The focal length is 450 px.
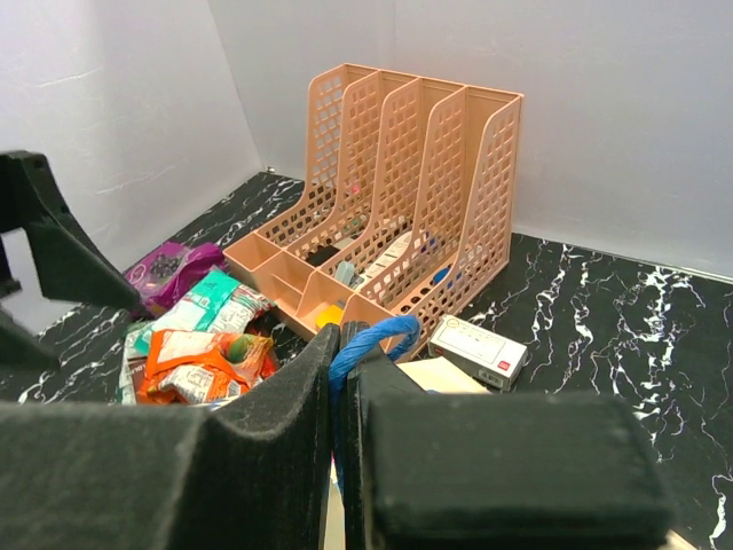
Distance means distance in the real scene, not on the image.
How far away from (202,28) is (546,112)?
2.220 ft

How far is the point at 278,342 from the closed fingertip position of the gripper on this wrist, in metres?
0.542

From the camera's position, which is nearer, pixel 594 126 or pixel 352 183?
pixel 594 126

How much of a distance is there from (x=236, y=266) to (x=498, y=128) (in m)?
0.423

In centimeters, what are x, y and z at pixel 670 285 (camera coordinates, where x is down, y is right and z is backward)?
(0.9, 44.1, -64.9)

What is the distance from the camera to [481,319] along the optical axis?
65.3cm

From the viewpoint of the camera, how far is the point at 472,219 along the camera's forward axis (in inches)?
22.96

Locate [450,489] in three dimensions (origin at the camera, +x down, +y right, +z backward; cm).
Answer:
(1.4, 0.6, -3.1)

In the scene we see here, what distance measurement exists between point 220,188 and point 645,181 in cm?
82.7

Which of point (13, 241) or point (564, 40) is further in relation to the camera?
point (13, 241)

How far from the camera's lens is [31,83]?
0.681 meters

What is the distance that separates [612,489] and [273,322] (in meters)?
0.694

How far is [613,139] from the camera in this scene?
24.97 inches

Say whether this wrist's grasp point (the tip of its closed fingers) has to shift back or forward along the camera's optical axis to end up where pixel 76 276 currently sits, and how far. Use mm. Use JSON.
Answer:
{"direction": "forward", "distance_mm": 157}

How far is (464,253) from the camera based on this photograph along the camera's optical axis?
60.6 cm

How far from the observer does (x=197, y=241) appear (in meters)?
0.899

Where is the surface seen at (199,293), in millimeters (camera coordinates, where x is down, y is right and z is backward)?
(21, -241, -648)

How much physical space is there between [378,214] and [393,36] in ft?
0.972

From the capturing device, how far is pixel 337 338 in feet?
0.440

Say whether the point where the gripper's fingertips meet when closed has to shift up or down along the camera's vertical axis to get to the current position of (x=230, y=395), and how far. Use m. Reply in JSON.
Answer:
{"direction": "down", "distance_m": 0.121}

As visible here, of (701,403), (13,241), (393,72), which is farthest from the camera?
(13,241)

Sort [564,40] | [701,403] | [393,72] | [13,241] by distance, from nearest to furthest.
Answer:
1. [701,403]
2. [564,40]
3. [393,72]
4. [13,241]

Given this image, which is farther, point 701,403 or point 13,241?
point 13,241

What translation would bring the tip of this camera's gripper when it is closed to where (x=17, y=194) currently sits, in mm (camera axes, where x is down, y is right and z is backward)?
(-72, -217, -137)

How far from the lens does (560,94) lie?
63.7 cm

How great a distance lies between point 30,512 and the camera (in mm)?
29

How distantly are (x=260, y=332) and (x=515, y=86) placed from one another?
20.62 inches
